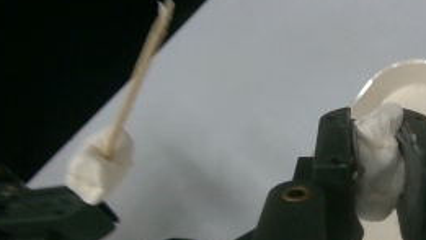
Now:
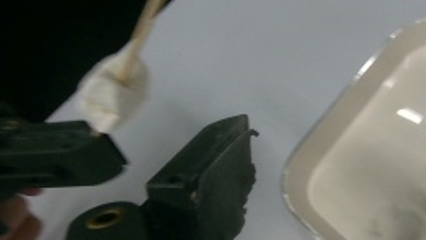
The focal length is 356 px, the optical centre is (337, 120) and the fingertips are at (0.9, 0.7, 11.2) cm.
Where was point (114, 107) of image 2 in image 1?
[99, 182]
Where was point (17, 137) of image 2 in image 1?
[13, 205]
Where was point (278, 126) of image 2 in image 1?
[267, 165]
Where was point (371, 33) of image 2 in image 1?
[356, 72]
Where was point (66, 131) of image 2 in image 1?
[59, 196]
